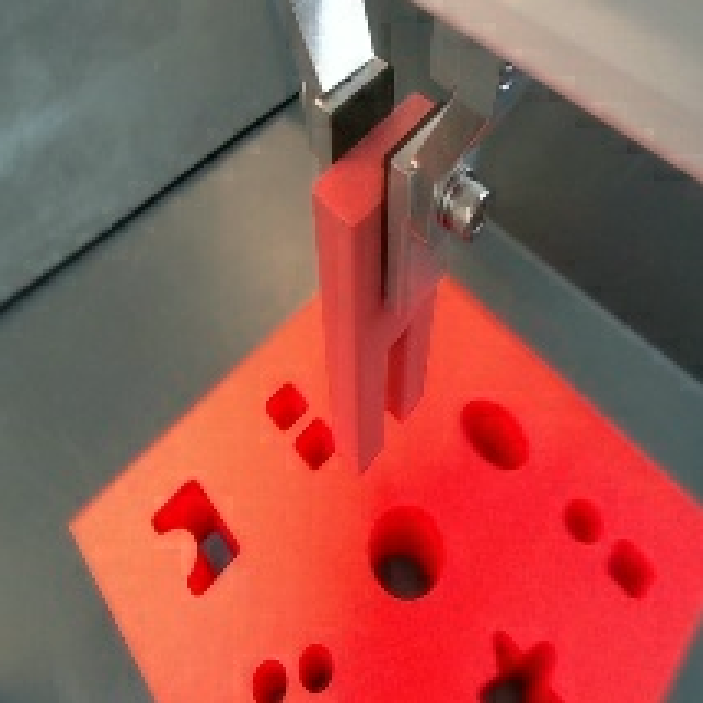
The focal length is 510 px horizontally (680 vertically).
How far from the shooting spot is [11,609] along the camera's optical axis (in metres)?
0.281

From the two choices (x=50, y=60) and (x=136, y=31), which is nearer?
(x=50, y=60)

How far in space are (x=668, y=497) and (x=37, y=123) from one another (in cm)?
45.8

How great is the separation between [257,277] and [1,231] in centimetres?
18.8

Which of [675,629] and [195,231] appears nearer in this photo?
[675,629]

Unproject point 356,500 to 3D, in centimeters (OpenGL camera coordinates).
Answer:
(0.2, -5.6, -25.4)

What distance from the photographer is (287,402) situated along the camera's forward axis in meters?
0.293

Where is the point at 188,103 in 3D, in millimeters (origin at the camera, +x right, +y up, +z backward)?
(-141, 161, -446)

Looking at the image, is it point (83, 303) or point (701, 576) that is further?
point (83, 303)

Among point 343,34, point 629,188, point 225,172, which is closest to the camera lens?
point 343,34

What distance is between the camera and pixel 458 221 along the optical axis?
11.8cm

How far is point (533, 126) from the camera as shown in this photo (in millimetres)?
368

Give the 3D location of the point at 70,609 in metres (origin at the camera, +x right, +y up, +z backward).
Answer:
(-0.156, -0.107, -0.281)

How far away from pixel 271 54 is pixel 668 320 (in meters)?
0.377

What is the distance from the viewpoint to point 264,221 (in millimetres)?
422

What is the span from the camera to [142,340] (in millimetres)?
367

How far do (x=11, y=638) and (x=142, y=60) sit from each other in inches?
13.17

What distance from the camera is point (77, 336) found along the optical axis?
0.369 m

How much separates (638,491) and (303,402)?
0.177 meters

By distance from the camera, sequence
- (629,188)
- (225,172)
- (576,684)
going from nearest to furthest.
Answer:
(576,684), (629,188), (225,172)

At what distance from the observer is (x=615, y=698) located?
212 mm

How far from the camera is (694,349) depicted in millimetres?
338

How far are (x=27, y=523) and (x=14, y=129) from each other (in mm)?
223
